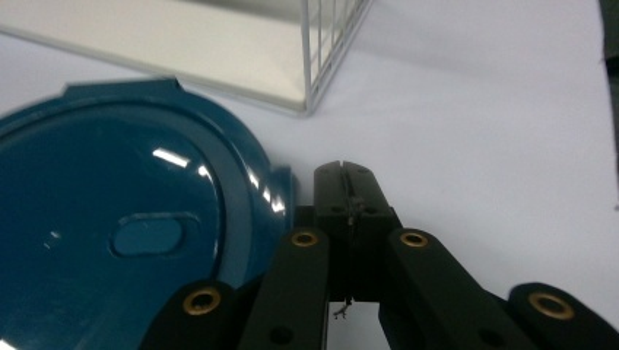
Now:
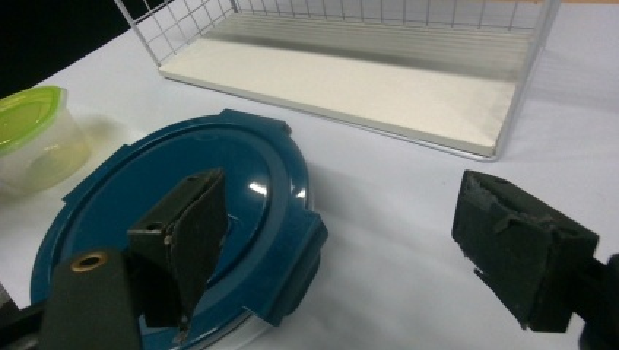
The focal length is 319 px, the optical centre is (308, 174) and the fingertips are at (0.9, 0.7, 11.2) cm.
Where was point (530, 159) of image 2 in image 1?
[342, 114]
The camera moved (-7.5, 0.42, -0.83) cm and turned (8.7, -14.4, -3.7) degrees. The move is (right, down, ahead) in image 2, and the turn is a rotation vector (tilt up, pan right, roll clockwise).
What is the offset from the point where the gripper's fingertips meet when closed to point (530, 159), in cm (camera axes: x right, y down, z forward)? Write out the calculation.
Same point in image 1: (342, 114)
Lens distortion: small
Without the rotation = (342, 114) rotated by (-8.7, 14.4, 3.7) degrees = (428, 166)
Shift in x = 428 - 530 = -102 px
Pixels from centre = 428 - 308 = 120 px
Depth = (focal length × move right - pixels from centre × move ahead) / shift = (319 × (-7.5) - 120 × (-0.83)) / (-102) = (-2392.5 - (-99.6)) / (-102) = -2292.9 / (-102) = 22.5 cm
Right of the camera = (x - centre x) × depth / focal length = (530 - 308) × 22.5 / 319 = 15.7 cm
Down from the camera = (y - centre y) × depth / focal length = (159 - 174) × 22.5 / 319 = -1.1 cm
From the fingertips = (right, down, depth) - fingertips = (15.7, -1.1, 22.5) - (0.9, 0.7, 11.2) = (14.8, -1.8, 11.3) cm
If I closed now, would that point be between the fingertips? no
